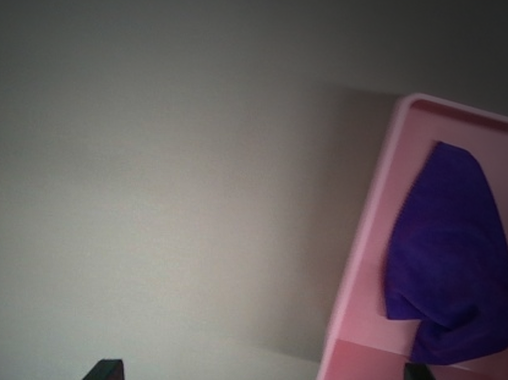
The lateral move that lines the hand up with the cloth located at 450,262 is 17.6 centimetres to the right.
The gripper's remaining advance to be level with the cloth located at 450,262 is 34.1 centimetres.
